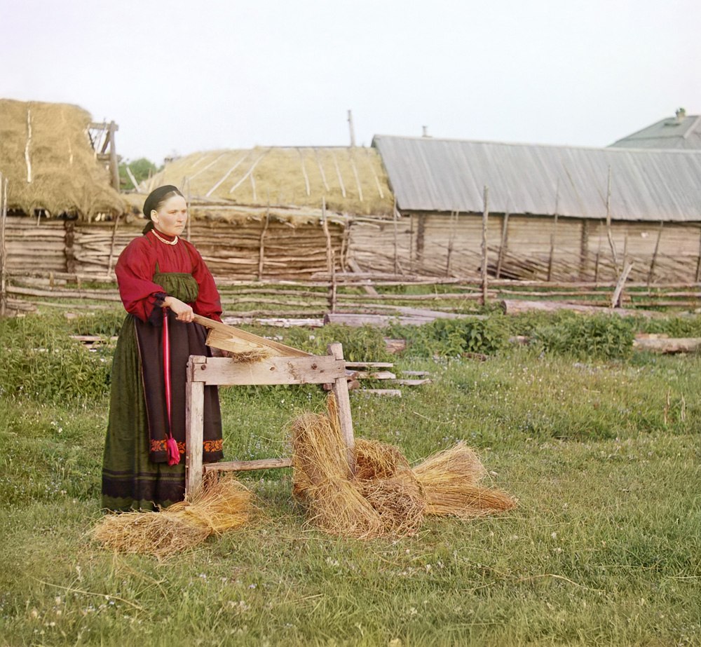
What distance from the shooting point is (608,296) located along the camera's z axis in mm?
16438

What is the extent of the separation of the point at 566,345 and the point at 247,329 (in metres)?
3.97

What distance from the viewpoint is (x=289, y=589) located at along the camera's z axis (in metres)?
3.10

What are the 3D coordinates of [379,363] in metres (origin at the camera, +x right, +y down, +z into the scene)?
(0.28, 0.38, 7.34)

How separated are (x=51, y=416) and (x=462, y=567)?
12.3 feet

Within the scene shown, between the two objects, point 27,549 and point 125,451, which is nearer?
point 27,549

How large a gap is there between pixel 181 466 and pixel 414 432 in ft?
7.47

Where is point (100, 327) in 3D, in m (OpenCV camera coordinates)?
(-2.83, 0.04, 8.77)

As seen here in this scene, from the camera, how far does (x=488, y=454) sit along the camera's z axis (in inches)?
216

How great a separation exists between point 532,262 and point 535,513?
16.5 meters

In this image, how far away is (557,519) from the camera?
3.99 meters

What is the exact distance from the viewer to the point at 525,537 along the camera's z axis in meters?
3.71

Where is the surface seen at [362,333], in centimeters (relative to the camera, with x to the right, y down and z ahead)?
(13, 10, 823)

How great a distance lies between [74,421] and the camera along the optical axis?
5789 millimetres

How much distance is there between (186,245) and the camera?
426 cm

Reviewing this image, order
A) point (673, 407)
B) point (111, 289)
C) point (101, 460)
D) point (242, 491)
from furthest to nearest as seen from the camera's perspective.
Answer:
point (111, 289) > point (673, 407) > point (101, 460) > point (242, 491)

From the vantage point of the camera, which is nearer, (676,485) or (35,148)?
(676,485)

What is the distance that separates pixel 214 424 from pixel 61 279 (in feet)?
40.5

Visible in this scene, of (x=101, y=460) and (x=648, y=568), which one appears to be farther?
(x=101, y=460)

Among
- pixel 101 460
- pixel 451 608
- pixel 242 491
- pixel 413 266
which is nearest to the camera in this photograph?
pixel 451 608

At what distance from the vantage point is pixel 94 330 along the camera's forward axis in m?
8.75

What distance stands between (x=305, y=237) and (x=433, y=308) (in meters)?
5.38

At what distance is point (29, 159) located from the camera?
16.1 metres
